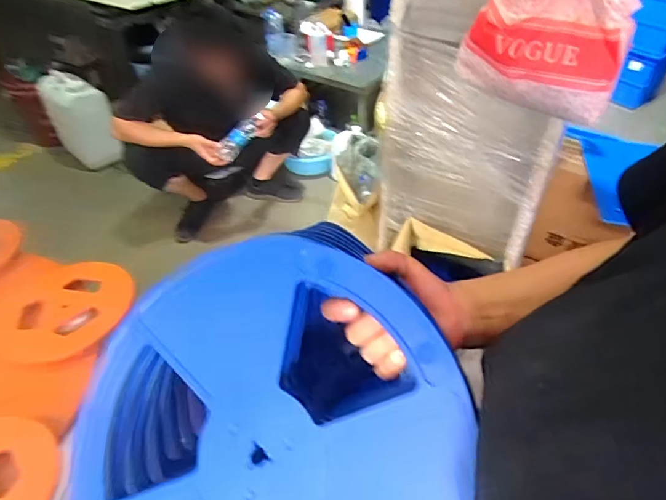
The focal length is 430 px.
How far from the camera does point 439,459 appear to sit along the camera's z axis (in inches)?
12.11

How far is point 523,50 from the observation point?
71.9cm

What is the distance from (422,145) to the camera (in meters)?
1.130

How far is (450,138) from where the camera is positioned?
3.565 ft

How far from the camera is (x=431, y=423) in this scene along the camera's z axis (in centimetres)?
31.0

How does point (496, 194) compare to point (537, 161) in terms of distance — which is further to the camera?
point (496, 194)

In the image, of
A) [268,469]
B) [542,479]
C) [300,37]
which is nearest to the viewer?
[542,479]

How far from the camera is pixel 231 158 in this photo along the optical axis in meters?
1.701

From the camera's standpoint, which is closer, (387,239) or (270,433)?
(270,433)

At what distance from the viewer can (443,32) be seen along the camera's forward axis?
0.936 m

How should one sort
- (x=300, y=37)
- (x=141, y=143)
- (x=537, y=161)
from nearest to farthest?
(x=537, y=161) < (x=141, y=143) < (x=300, y=37)

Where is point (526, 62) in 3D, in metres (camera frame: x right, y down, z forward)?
(0.356, -0.345, 0.724)

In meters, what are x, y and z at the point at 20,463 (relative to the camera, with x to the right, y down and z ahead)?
(-0.521, 0.355, 0.813)

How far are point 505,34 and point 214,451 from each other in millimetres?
753

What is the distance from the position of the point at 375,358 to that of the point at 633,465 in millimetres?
201

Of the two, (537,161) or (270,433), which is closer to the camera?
(270,433)

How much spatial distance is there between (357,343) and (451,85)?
837 mm

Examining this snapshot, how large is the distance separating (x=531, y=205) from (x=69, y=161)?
8.171ft

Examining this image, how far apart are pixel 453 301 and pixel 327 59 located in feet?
7.622

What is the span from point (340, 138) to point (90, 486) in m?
1.996

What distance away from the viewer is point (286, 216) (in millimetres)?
2126

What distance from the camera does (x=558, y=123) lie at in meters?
0.842

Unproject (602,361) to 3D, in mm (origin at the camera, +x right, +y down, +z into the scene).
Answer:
(141, 58, 212)
